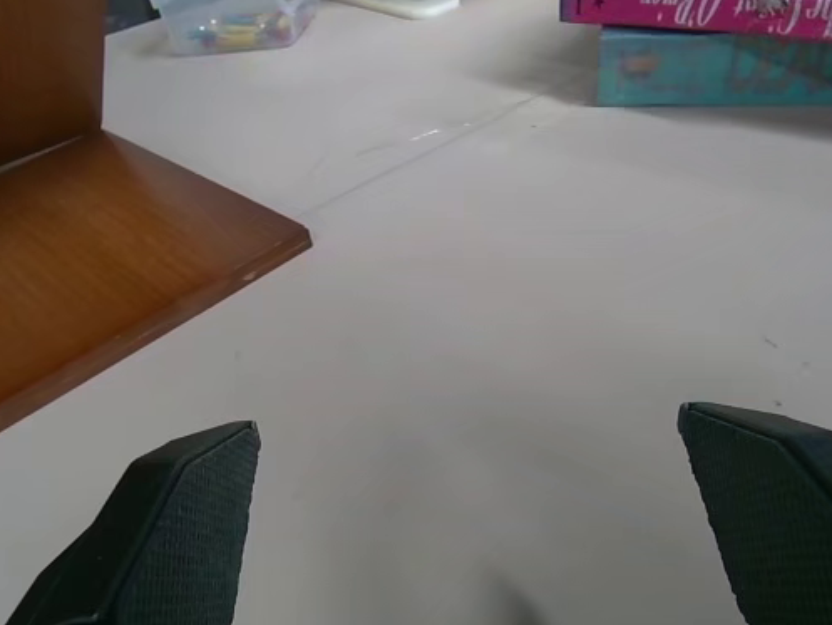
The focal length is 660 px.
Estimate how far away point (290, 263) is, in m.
0.271
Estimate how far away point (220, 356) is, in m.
0.233
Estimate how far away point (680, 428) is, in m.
0.106
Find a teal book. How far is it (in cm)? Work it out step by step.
Pixel: (650, 69)
Endpoints: (770, 37), (770, 104)
Span in pixels = 104 - 37 = 67 px
Physical span ~ 3.3 cm
Distance from the camera = focal length * physical span / span in pixels = 660 * 3.3 / 67 = 32.5 cm
